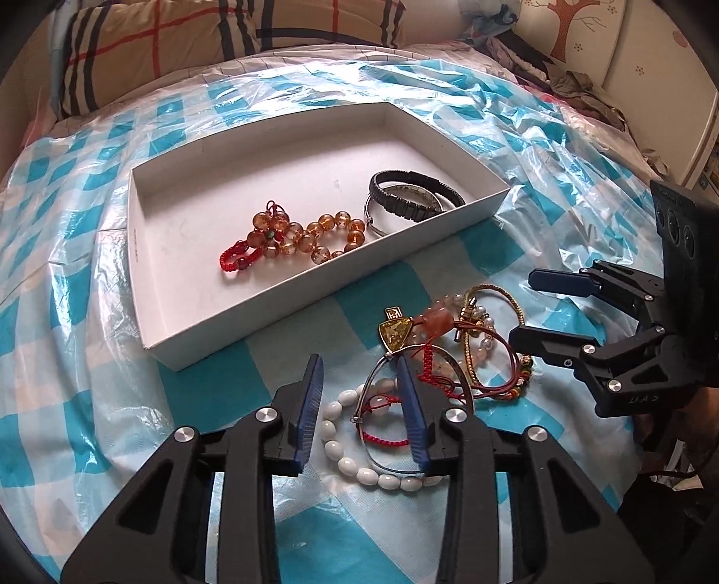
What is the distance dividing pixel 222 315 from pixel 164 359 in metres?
0.040

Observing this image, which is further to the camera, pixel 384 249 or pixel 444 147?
pixel 444 147

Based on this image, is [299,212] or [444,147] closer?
[299,212]

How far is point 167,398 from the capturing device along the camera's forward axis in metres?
0.114

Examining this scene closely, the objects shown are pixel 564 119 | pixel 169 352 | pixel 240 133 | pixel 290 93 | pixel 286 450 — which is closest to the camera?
pixel 286 450

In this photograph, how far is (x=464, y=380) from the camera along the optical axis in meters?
0.130

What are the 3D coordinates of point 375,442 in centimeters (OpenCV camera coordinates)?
(0.8, 7.0, 11.7)

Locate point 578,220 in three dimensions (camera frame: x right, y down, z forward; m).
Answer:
(0.252, -0.082, 0.239)

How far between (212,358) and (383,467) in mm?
103

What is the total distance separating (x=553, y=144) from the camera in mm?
351

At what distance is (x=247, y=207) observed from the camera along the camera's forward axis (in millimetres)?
197

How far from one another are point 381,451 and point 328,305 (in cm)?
8.5

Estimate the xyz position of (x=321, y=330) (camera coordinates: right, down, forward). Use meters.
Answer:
(-0.021, 0.021, 0.151)

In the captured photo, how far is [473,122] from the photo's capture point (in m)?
0.333

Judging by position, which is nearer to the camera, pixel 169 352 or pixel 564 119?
pixel 169 352

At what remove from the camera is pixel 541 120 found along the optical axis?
38.7cm

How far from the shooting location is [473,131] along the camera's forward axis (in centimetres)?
30.5

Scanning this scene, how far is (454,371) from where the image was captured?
0.138 meters

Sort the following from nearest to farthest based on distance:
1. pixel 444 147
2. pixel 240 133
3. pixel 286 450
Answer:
pixel 286 450
pixel 240 133
pixel 444 147

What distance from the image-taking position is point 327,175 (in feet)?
0.755

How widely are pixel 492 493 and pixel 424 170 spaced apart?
27.7cm

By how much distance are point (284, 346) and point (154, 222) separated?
15.9 centimetres

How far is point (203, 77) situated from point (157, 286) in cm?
64.7
